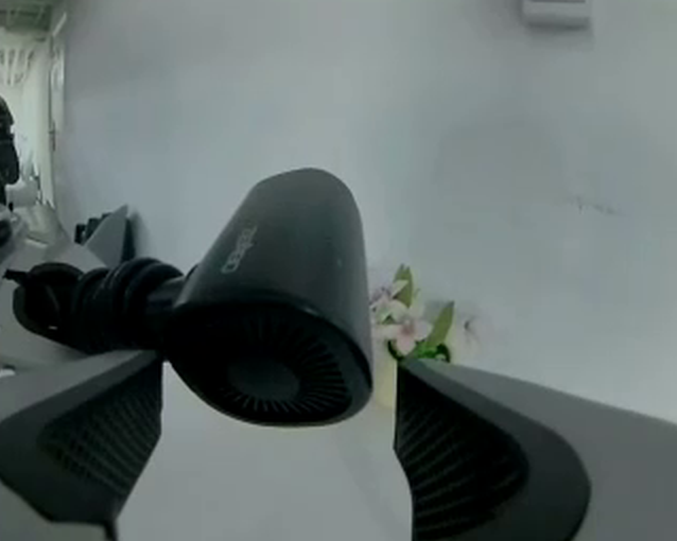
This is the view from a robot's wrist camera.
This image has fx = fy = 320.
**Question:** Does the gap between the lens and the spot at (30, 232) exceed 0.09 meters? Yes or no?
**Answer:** Yes

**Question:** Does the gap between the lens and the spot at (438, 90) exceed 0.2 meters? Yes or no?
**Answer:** Yes

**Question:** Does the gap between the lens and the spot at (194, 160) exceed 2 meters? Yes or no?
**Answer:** No

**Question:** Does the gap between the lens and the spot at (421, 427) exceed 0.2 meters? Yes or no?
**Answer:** No

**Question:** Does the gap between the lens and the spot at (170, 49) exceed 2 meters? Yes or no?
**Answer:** No

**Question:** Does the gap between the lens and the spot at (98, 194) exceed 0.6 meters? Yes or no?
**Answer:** Yes

